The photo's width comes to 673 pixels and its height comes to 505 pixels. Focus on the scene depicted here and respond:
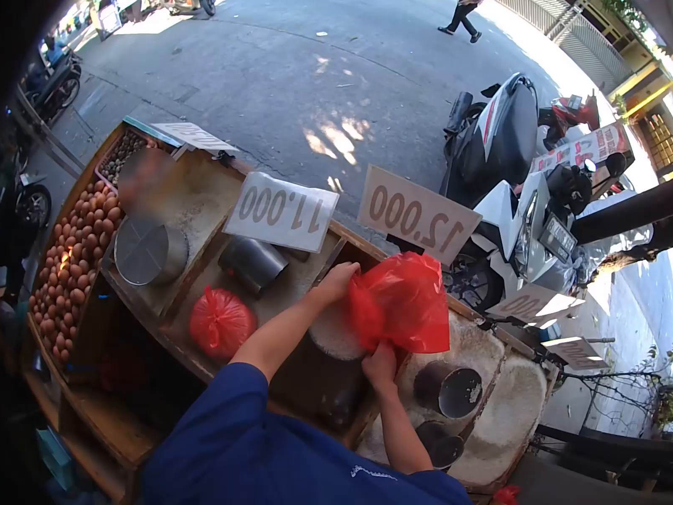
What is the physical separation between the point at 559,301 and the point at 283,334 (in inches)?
22.92

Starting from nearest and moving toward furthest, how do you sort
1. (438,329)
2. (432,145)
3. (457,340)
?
1. (438,329)
2. (457,340)
3. (432,145)

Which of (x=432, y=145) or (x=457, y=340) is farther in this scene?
(x=432, y=145)

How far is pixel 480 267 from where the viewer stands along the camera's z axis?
45.39 inches

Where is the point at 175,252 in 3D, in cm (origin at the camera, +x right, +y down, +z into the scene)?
(-48.8, -0.4, 66.9)

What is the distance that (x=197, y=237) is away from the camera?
70.2 cm

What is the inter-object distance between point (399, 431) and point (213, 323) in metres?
0.478

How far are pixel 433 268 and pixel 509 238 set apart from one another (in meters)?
0.587

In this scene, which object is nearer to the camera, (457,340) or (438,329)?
(438,329)

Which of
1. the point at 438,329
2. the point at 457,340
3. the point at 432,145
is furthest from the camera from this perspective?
the point at 432,145

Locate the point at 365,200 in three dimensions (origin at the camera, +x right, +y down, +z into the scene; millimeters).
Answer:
(57, -105, 515)

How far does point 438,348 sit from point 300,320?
340 millimetres

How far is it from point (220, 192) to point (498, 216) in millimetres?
1059

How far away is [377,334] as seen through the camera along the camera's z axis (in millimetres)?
600

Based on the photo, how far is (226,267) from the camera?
2.025 ft

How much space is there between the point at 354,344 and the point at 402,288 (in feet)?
0.605

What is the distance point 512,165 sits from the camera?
1096mm

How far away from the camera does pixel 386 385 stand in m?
0.508

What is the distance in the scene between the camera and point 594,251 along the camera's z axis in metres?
0.979

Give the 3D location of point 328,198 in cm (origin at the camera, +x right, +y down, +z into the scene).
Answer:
(-1.8, -10.9, 52.1)

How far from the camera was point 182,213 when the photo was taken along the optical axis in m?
0.703

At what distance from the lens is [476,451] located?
540mm
